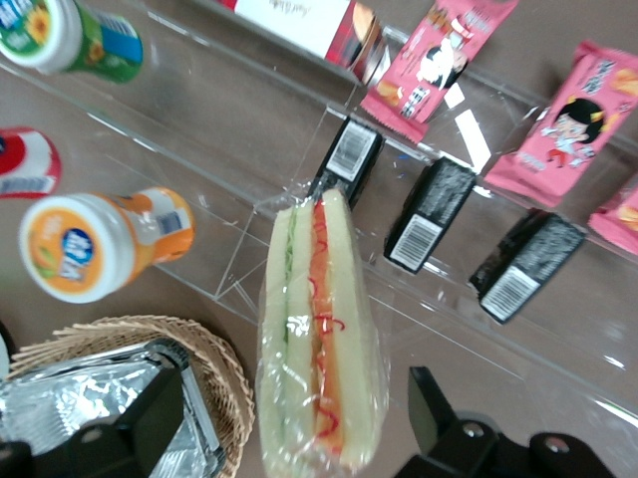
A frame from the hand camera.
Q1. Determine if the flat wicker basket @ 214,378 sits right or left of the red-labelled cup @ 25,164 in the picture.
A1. right

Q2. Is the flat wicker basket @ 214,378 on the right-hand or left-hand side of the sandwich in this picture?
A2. left

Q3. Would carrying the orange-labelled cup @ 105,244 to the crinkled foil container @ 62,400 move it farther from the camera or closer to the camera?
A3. farther

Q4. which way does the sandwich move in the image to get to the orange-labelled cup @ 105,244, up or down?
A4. up

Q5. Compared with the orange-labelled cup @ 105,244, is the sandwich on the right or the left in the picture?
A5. right

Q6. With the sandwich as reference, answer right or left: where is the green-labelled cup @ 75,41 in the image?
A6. left

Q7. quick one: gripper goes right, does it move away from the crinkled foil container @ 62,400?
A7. yes

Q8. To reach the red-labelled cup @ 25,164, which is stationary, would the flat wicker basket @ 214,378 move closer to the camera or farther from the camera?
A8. closer

